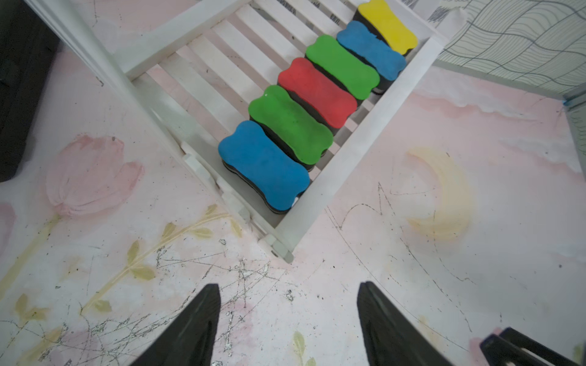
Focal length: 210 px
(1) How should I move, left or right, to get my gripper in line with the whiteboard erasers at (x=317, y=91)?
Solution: Right.
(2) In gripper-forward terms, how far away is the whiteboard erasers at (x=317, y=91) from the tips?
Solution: 5.1 in.
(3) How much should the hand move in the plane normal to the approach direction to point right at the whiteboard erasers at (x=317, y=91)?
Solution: Right by 1.0 in, then up by 2.8 in.
